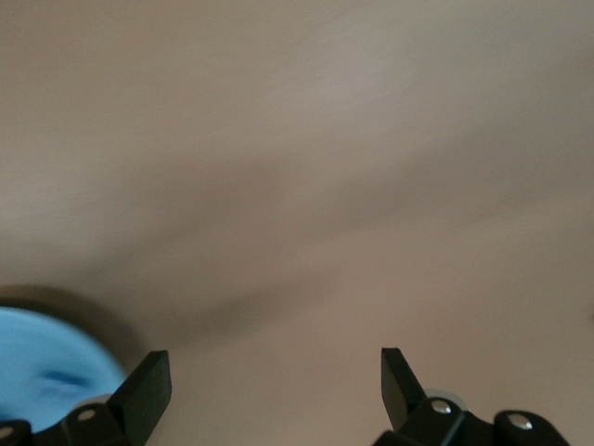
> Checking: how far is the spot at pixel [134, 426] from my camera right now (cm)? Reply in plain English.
Maybe 11.6 cm.
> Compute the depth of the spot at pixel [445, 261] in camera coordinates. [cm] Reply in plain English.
The camera is 29.8 cm from the spot at pixel [445, 261].
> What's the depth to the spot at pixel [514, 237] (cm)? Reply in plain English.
The spot at pixel [514, 237] sits about 29.9 cm away.
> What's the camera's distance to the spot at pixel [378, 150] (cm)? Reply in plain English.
27.0 cm.
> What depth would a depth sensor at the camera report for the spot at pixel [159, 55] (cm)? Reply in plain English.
Its depth is about 24.1 cm.
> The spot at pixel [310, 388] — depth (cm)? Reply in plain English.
I'd estimate 31.3 cm.
